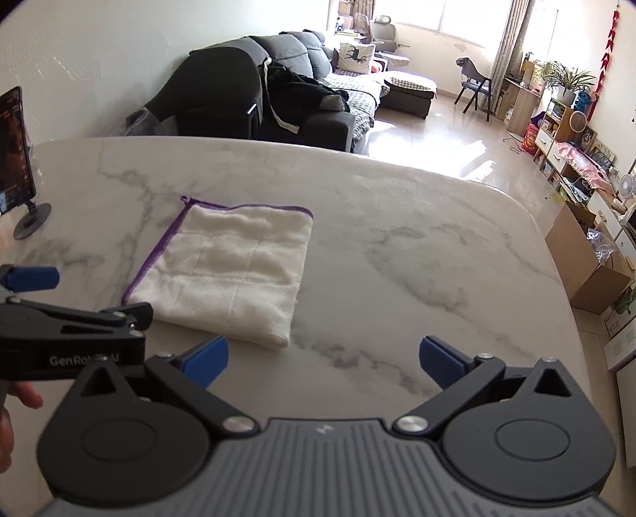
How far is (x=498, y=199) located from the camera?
15.49 inches

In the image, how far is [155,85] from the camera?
0.943m

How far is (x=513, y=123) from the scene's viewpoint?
320.3 cm

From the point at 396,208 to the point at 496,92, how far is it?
4779mm

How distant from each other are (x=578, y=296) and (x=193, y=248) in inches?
71.19

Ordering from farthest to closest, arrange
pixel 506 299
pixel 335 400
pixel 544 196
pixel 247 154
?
pixel 544 196
pixel 247 154
pixel 506 299
pixel 335 400

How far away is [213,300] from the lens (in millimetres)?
230

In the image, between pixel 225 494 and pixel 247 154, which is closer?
pixel 225 494

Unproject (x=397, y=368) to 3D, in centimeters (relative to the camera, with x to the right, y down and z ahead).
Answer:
(5.2, 7.6, 20.9)

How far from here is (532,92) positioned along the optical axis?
2804mm

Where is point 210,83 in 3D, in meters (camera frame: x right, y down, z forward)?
(-0.448, -0.699, 0.914)

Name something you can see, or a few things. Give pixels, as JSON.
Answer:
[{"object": "cardboard box", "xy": [588, 266]}]

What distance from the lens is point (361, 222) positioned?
1.054 ft

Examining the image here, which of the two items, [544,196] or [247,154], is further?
[544,196]

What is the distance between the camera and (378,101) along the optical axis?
2.234 meters

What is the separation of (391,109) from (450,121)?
2.521ft

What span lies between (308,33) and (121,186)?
2.780m

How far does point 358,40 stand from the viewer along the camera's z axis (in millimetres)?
3198
